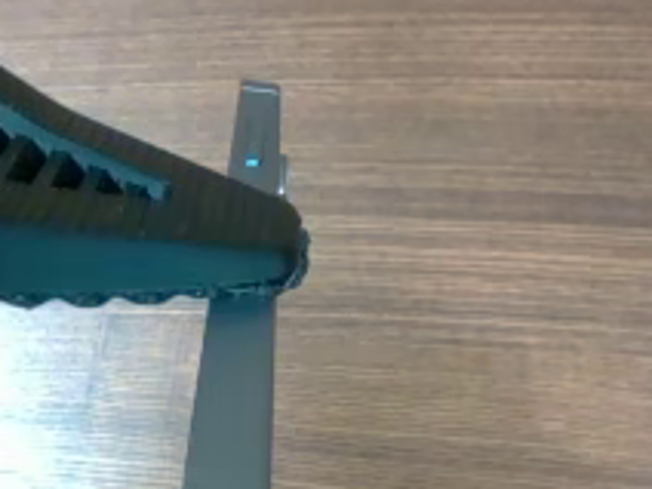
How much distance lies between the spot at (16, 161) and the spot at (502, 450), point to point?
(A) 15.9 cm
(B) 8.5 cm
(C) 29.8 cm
C
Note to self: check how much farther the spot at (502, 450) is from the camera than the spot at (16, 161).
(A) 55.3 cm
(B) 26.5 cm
B
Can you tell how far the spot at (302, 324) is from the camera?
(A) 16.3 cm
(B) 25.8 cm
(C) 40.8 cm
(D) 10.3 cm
C
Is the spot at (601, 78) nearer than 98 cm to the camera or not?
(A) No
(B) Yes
B
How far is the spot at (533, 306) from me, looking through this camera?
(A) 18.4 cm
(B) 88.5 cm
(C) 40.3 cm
C
